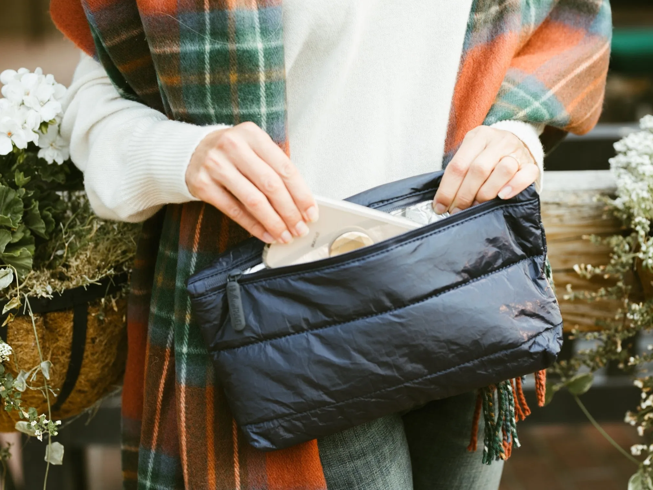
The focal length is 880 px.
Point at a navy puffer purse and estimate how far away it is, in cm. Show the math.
Position in the image: (384, 320)
Edge pixels: (214, 362), (546, 279)
Span in the image = sqrt((546 - 214)^2 + (362 - 279)^2) = 342 px
Physical span ≈ 24.2 cm
Distance from the camera = focal length * physical span / span in the image = 880 * 24.2 / 342 = 62.3 cm
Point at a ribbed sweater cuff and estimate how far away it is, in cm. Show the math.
Position in the image: (162, 161)
Edge pixels: (136, 208), (181, 122)
Span in the image = sqrt((181 - 136)^2 + (208 - 122)^2) = 97 px
Physical span ≈ 7.0 cm
Distance from the camera = focal length * physical span / span in the image = 880 * 7.0 / 97 = 63.5 cm
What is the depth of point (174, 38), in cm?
61.3
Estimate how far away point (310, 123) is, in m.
0.67
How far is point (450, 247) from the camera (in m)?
0.61
